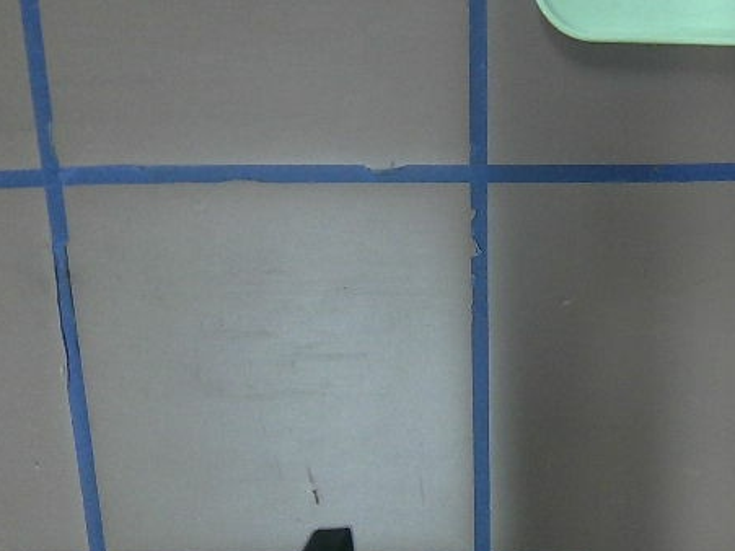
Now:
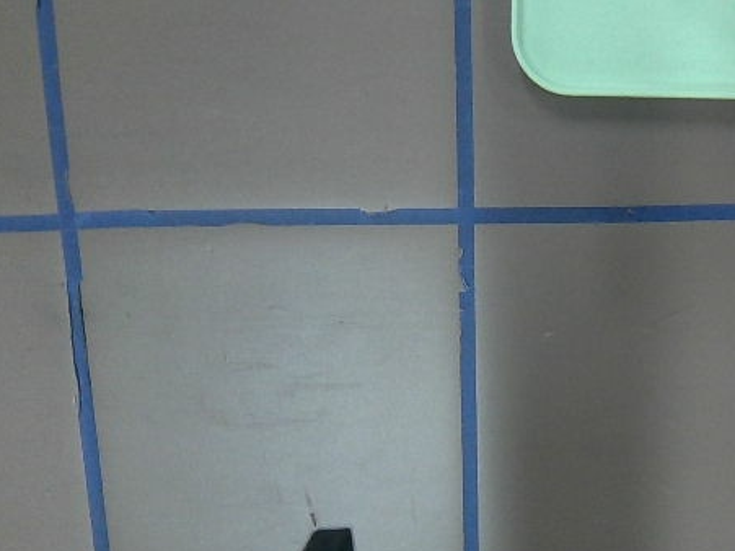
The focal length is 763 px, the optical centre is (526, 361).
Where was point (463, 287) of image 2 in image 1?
[475, 252]
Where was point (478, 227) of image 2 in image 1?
[491, 186]
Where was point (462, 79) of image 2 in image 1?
[475, 23]
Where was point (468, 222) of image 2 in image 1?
[481, 181]
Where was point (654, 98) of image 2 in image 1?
[684, 46]
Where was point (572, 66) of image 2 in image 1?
[596, 9]
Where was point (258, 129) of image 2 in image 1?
[255, 77]
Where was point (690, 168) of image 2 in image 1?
[722, 123]
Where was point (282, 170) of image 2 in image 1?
[281, 122]
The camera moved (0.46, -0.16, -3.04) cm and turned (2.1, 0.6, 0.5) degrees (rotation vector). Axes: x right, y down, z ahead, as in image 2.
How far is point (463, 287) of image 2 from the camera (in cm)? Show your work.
Same point in image 1: (475, 252)
Lens distortion: small
Corrected for the turn = (475, 252) rotated by (-2.1, -0.6, -0.5) degrees = (466, 281)
Shift in y = 281 - 287 = -6 px, too small to triangulate
Estimated depth ≈ 46.7 cm
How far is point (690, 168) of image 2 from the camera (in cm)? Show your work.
Same point in image 1: (722, 123)
Lens distortion: small
Corrected for the turn = (722, 123) rotated by (-2.1, -0.6, -0.5) degrees = (710, 152)
Shift in x = 710 - 690 = 20 px
Pixels from centre = 710 - 526 = 184 px
Depth = (focal length · move right - pixels from centre · move ahead) / shift = (763 · 0.46 - 184 · (-3.04)) / 20 = (350.98 - (-559.36)) / 20 = 910.34 / 20 = 45.5 cm
